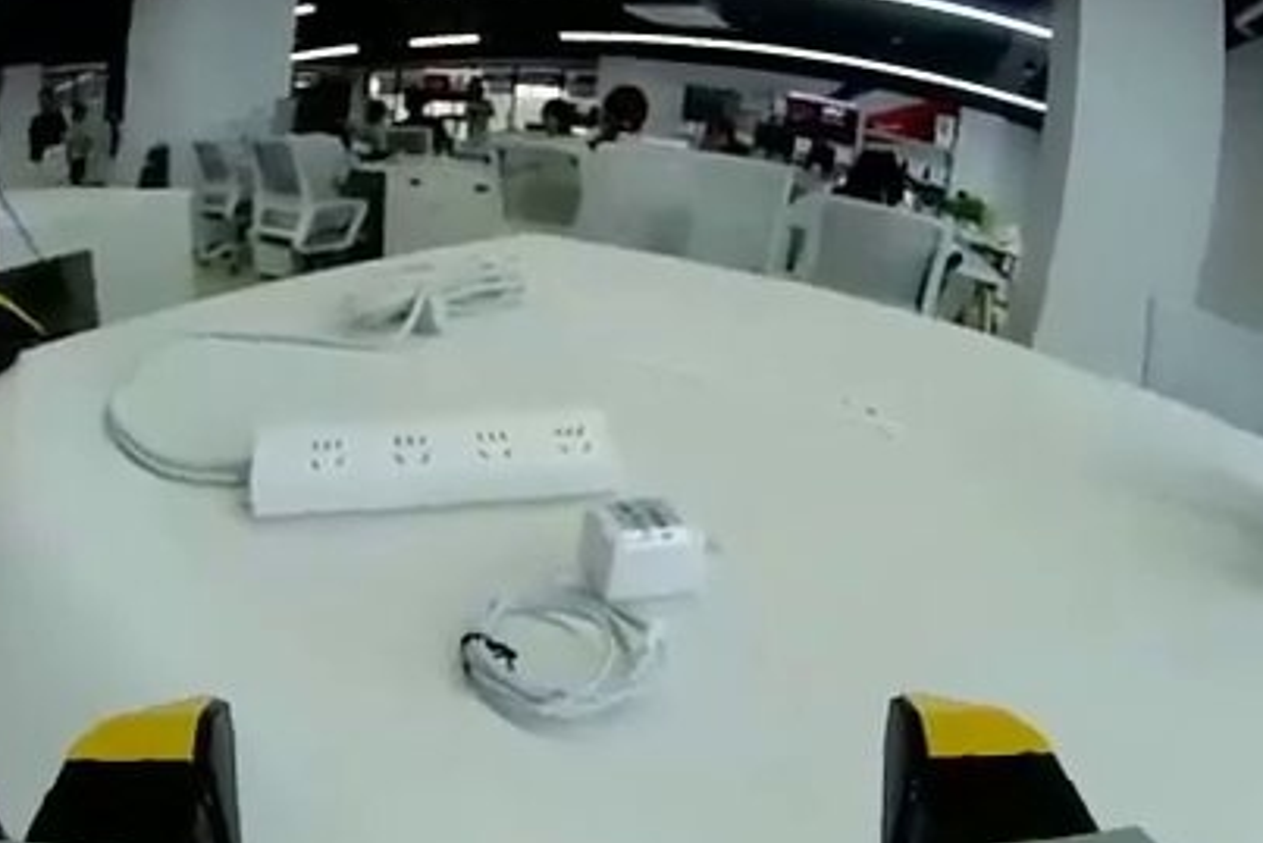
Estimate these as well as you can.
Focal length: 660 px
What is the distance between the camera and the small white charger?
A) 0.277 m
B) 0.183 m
A)
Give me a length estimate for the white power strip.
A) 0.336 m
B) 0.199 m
B)
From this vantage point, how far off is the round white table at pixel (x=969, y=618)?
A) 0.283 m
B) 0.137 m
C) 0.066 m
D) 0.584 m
A)
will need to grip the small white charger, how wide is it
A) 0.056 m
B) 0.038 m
A)
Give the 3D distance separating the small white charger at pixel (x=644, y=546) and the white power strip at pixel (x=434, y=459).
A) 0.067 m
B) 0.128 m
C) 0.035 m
B)
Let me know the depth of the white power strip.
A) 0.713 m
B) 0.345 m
B)
